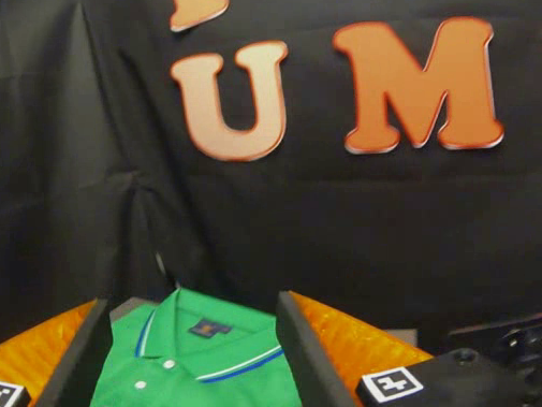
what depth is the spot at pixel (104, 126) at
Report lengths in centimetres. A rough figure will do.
Roughly 97 centimetres from the viewpoint.
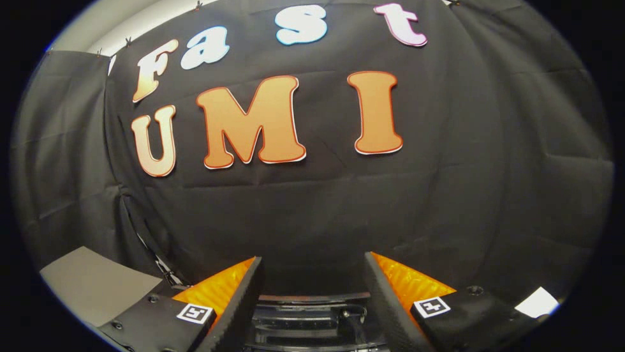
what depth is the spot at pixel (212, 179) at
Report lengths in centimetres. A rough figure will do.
Roughly 72 centimetres from the viewpoint.
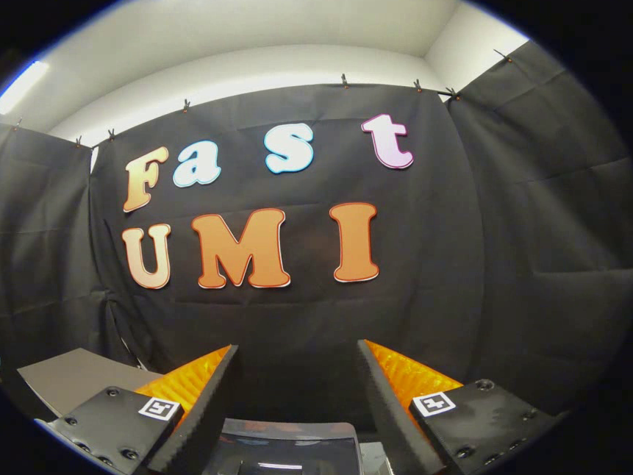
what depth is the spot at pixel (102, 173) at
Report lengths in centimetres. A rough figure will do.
Roughly 97 centimetres from the viewpoint.
